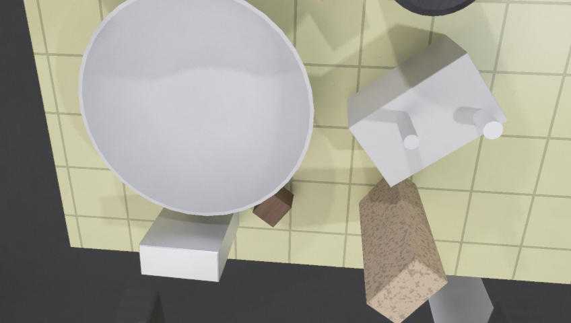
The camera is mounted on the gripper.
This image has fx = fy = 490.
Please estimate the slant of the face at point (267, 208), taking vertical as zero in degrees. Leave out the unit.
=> 90
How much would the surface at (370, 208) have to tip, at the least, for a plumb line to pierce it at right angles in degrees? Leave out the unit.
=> 90
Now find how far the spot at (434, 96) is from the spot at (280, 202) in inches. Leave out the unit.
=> 7
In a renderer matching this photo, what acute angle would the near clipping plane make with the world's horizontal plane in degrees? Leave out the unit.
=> 24
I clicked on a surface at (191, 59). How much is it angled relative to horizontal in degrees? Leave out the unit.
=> 0
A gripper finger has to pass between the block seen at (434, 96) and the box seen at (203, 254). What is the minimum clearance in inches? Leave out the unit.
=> 6
